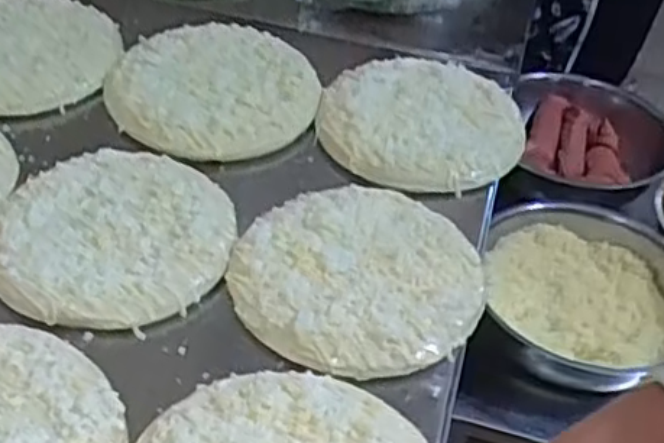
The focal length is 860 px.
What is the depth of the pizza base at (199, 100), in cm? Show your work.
Edges: (103, 92), (322, 92)
Real size ~ 22.0 cm
Size in pixels = 322 - 103 = 219 px
Distance = focal length * real size / size in pixels = 860 * 22.0 / 219 = 86.4 cm
